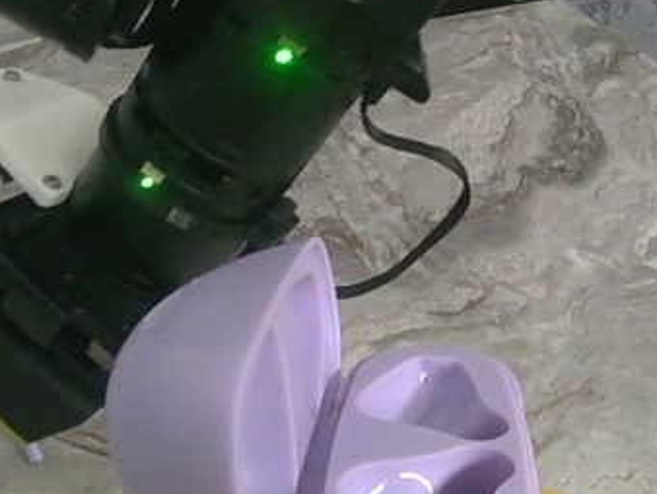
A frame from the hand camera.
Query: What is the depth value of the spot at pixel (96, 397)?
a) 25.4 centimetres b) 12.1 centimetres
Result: a)
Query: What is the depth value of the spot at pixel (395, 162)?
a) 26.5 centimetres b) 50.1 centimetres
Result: b)
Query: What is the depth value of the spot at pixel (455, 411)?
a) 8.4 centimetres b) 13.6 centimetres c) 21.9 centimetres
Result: a)
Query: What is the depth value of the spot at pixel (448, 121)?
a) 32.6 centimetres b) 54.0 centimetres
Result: b)
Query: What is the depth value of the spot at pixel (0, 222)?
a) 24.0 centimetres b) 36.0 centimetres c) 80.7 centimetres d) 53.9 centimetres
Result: a)
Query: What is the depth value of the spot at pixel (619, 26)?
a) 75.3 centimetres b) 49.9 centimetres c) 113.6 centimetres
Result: a)
